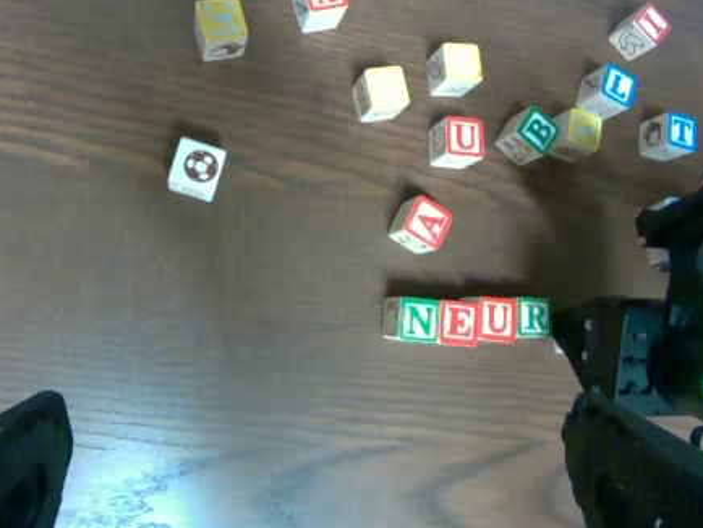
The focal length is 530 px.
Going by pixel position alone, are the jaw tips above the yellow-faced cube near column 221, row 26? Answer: no
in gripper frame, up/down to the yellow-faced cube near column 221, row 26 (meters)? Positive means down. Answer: -0.044
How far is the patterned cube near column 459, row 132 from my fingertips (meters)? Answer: 0.331
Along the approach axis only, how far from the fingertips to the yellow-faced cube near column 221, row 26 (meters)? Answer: 0.310
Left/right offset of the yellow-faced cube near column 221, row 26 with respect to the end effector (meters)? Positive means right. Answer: -0.062
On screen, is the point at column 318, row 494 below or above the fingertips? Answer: below
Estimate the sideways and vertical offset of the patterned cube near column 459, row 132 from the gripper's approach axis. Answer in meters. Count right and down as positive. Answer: (0.108, 0.028)
